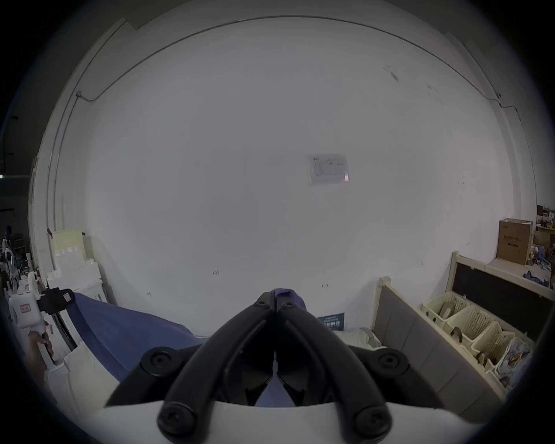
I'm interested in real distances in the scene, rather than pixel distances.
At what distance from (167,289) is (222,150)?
3.111 feet

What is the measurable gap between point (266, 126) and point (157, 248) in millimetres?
989

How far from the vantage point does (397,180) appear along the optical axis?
2.688 feet

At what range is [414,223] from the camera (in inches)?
32.94

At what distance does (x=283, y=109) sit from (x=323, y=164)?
0.400m

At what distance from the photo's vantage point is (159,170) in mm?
815

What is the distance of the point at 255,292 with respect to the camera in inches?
34.17

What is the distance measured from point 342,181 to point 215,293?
96.4cm

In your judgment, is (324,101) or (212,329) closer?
(324,101)

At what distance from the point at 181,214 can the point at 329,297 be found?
987 mm

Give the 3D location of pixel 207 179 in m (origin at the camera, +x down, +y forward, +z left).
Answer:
(-0.236, 0.825, 0.381)

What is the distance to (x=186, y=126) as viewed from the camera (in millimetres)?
797

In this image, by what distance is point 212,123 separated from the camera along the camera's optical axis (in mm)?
800

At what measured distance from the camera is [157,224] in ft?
2.764

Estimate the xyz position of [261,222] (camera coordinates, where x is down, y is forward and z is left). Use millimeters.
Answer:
(1, 843, 84)

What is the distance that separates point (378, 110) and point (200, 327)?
1.879 meters

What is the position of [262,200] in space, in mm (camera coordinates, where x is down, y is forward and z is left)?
(-112, 835, 76)

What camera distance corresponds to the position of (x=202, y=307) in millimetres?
875

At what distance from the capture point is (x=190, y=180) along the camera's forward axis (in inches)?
32.45
